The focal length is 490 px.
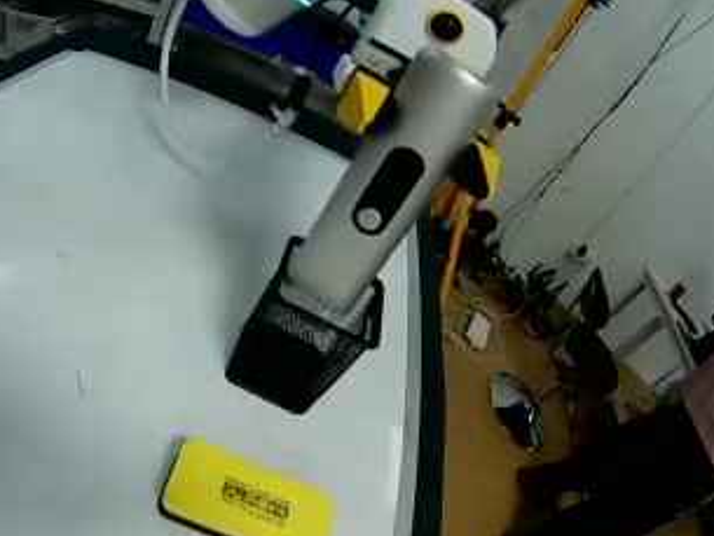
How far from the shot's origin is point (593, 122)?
2387mm

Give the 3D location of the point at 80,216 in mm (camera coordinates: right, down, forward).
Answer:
(-241, -56, 394)

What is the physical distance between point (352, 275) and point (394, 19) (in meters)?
0.180

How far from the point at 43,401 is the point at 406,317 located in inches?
15.03

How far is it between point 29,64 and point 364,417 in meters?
0.641

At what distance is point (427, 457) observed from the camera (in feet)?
1.360

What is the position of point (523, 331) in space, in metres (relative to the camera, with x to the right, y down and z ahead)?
(0.908, 0.292, 2.559)

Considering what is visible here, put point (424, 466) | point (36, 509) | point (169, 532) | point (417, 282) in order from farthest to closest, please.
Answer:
point (417, 282) → point (424, 466) → point (169, 532) → point (36, 509)

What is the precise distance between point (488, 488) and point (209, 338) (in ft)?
5.077

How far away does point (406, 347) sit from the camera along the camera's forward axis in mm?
506

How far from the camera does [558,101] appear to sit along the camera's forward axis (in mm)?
2353

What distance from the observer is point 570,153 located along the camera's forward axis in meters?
2.496

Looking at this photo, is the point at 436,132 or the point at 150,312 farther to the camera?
the point at 150,312

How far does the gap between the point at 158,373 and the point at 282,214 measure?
274 mm

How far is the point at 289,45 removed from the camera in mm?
1730

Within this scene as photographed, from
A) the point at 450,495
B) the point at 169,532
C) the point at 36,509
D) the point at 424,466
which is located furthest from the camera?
the point at 450,495

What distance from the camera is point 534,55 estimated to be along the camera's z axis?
7.154ft

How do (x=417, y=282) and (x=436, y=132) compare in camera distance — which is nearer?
(x=436, y=132)

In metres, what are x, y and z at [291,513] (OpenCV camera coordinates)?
(-0.036, 0.153, 0.280)

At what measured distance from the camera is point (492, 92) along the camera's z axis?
249 mm

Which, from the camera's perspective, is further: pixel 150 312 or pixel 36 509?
pixel 150 312

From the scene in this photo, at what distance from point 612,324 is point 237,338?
10.763 feet

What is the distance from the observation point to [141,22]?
6.047 ft
